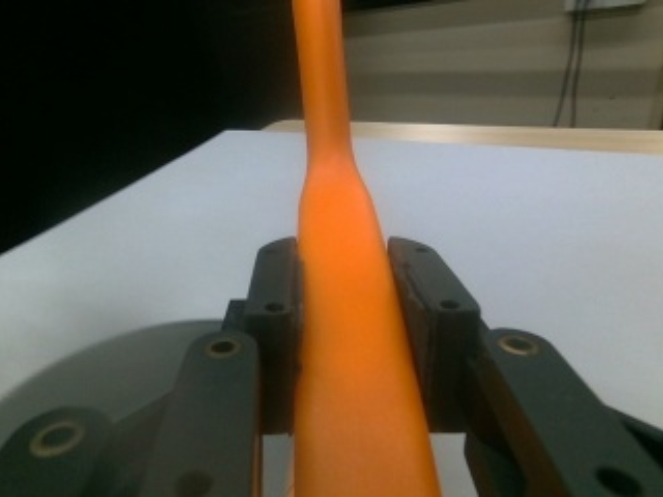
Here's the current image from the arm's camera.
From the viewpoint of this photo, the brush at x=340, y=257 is 9.7 cm away.
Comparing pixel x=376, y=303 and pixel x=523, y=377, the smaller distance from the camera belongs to pixel x=523, y=377.
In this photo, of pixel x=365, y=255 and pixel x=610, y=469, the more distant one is pixel x=365, y=255.
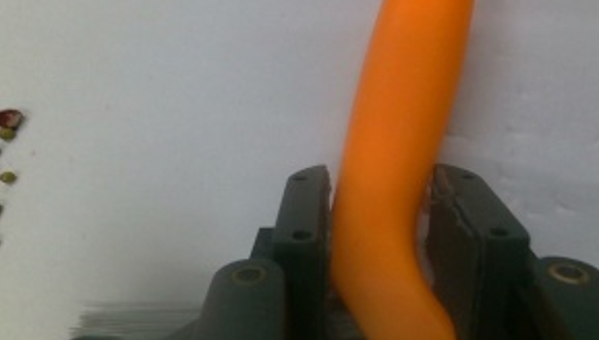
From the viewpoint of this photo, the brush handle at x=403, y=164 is 9.0 cm away.
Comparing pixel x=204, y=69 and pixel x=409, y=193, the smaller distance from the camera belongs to pixel x=409, y=193.
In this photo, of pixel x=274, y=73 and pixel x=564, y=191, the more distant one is pixel x=274, y=73.
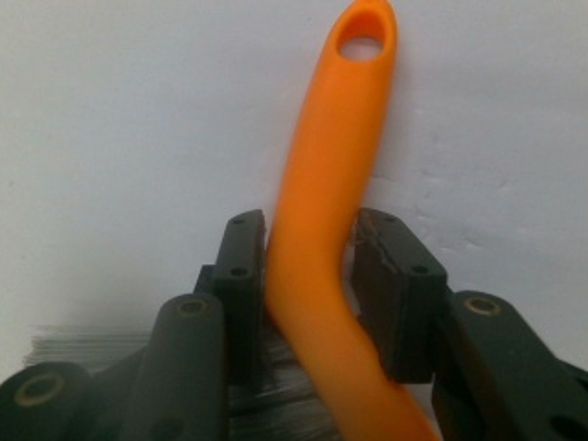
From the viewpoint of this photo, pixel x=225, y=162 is 12.4 cm away.
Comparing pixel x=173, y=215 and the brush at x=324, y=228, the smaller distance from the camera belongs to the brush at x=324, y=228.
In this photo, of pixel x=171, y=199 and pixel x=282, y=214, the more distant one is pixel x=171, y=199.
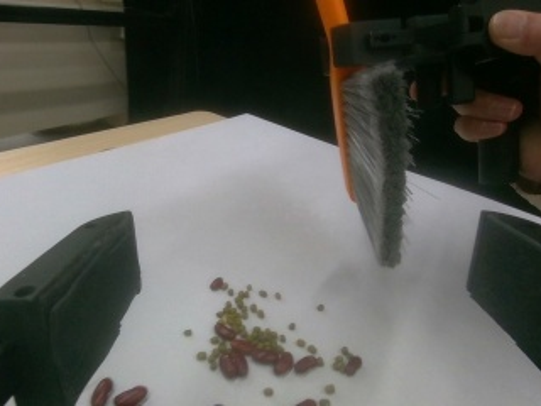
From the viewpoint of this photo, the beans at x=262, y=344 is 22.8 cm away.
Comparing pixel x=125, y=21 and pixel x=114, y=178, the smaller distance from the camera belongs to pixel x=114, y=178.
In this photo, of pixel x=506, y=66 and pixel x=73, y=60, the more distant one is pixel x=73, y=60.
